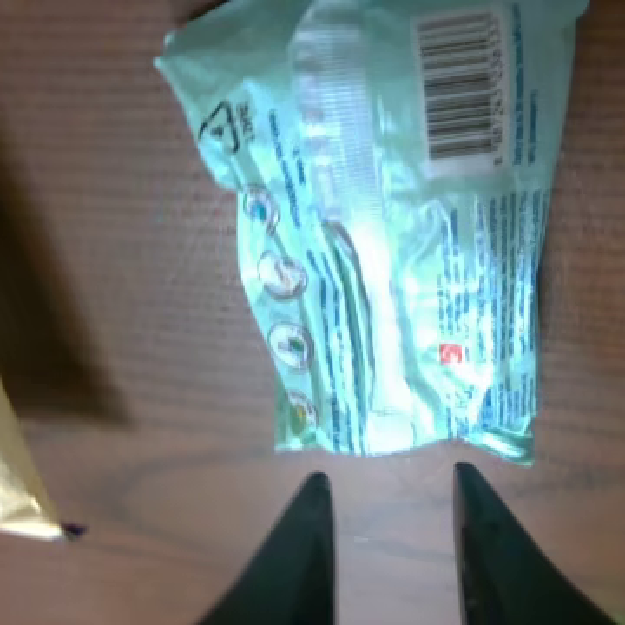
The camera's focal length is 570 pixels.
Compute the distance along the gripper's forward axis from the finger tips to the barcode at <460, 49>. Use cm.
3.5

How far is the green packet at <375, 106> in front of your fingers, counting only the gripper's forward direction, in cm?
3.5

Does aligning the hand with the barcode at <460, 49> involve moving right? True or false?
True

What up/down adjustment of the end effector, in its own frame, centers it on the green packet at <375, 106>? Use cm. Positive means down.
-6.2

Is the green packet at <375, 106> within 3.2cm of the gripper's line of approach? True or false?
False

